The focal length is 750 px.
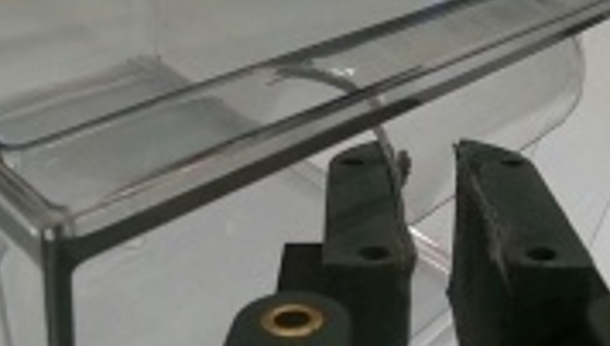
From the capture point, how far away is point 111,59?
30.6 centimetres

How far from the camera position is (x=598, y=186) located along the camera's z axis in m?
0.183

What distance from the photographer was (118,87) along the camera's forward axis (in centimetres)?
30.2

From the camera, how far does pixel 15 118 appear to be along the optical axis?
279mm

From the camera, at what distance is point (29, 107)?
0.286 meters

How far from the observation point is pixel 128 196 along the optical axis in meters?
0.050

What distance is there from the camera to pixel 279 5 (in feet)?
0.814
